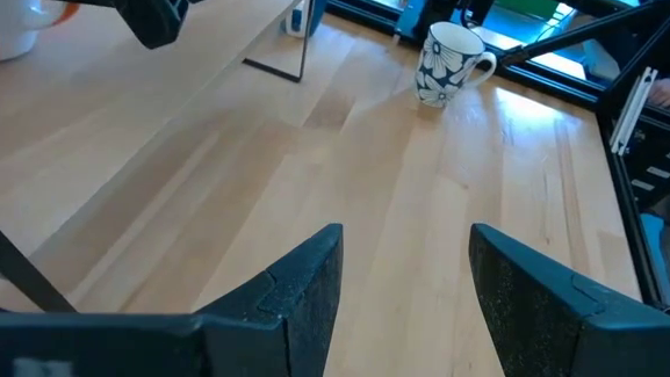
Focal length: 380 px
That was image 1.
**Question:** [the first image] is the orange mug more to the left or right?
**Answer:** left

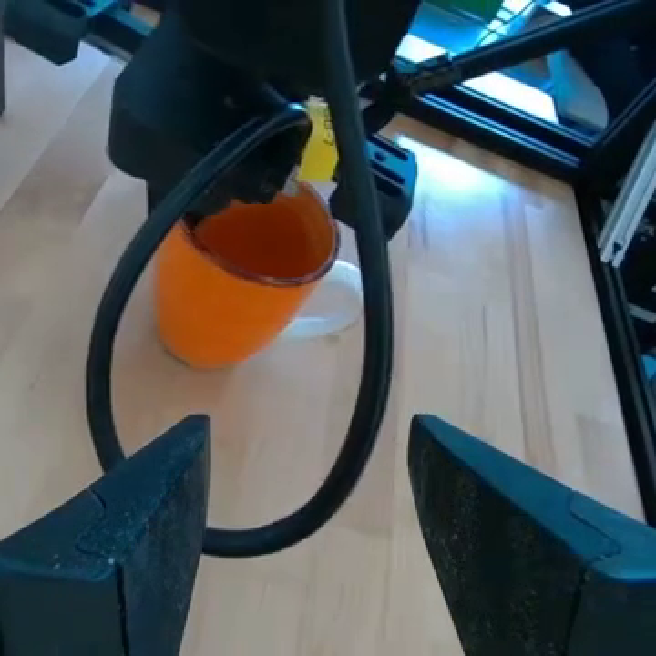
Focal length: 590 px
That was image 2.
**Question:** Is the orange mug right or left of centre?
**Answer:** left

